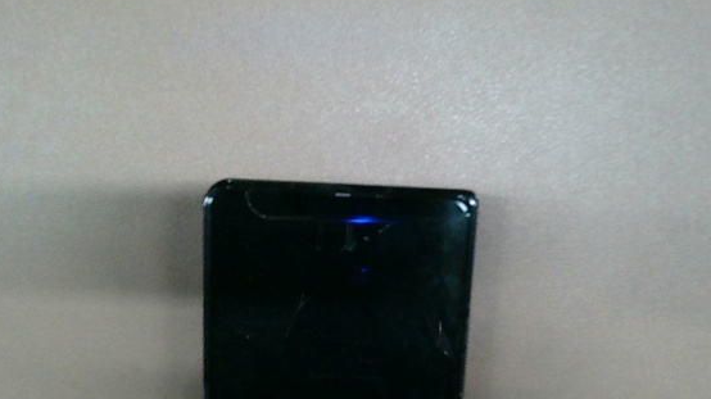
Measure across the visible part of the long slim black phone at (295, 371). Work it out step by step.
Physical size ≈ 6.8 cm
Opposite edges: (204, 371), (463, 371)
Size in pixels = 463 - 204 = 259 px
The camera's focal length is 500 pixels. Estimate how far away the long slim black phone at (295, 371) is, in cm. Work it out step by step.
Distance = focal length · physical size / size in pixels = 500 · 6.8 / 259 = 13.1 cm
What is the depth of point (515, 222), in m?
0.137
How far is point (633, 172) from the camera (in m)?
0.135
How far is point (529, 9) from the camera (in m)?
0.129
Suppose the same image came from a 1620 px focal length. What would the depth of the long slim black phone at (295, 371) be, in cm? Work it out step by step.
Distance = focal length · physical size / size in pixels = 1620 · 6.8 / 259 = 42.5 cm
